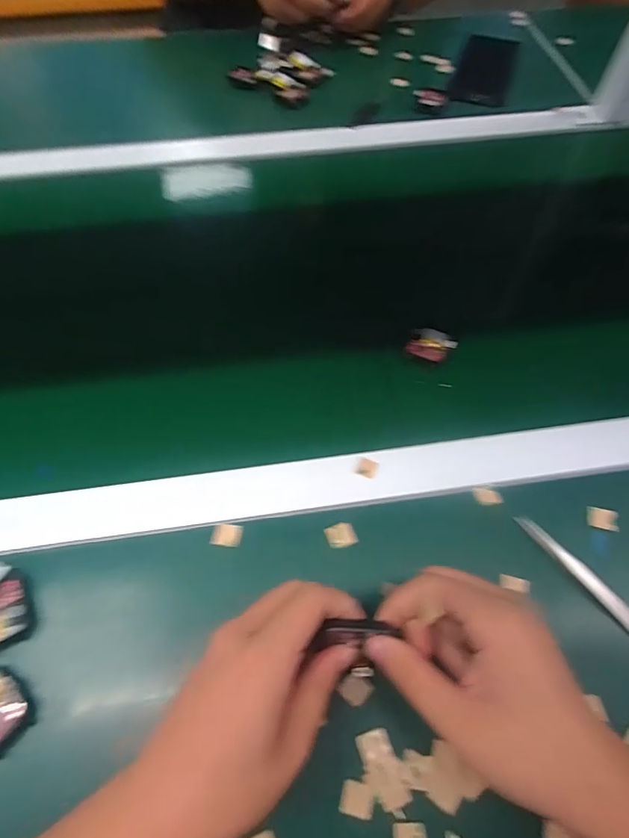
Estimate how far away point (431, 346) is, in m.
0.415
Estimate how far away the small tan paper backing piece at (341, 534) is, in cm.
33.6
